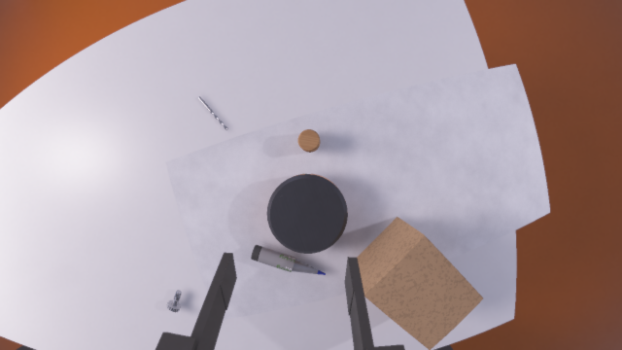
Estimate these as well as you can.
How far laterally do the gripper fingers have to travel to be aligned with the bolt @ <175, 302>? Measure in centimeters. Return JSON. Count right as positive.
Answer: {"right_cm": -16.9}
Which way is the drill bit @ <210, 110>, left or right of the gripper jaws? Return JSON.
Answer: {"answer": "left"}
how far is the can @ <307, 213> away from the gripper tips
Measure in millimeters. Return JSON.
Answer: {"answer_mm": 143}
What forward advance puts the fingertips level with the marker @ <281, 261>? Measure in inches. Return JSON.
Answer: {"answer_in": 5.2}
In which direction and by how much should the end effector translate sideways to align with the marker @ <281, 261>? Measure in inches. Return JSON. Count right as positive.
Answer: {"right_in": -0.9}
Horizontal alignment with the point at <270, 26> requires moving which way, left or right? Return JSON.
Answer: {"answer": "left"}
